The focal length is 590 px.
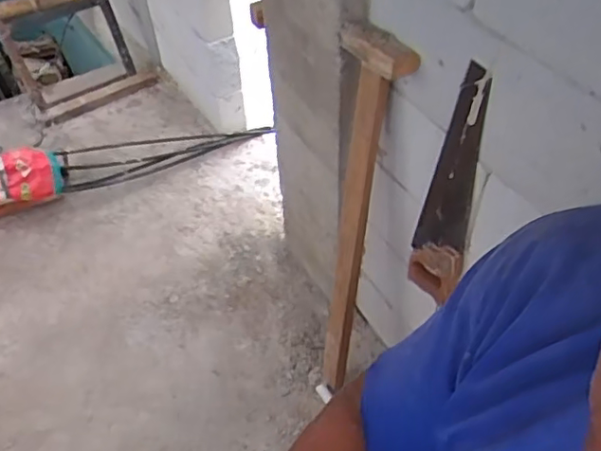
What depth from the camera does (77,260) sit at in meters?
1.852

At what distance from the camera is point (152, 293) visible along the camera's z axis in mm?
1745

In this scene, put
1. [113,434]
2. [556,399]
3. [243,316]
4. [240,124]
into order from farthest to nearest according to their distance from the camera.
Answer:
[240,124], [243,316], [113,434], [556,399]

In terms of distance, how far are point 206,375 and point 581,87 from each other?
121.0 centimetres

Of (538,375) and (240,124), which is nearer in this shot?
(538,375)

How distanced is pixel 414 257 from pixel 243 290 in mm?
707

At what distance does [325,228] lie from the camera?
1.480m

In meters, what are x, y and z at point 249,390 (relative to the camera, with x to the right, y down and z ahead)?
(-0.131, 0.427, 1.530)

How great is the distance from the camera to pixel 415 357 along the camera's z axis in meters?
0.392

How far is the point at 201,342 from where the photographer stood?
1.642 metres

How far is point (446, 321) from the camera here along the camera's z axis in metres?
0.364

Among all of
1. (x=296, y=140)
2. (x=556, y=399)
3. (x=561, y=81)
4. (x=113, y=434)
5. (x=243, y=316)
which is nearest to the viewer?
(x=556, y=399)

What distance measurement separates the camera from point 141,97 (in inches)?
91.19

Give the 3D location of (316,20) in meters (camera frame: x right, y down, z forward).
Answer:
(0.027, -0.356, 1.028)

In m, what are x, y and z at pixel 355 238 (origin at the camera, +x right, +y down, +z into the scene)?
(0.116, 0.027, 1.243)

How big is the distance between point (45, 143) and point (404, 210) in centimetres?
160.4

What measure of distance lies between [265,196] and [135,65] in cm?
89.3

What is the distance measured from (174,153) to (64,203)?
40.9 cm

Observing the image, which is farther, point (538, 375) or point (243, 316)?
point (243, 316)

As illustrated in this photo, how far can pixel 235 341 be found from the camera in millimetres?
1630

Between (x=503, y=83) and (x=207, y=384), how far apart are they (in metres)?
1.128

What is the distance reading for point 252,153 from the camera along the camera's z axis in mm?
2079
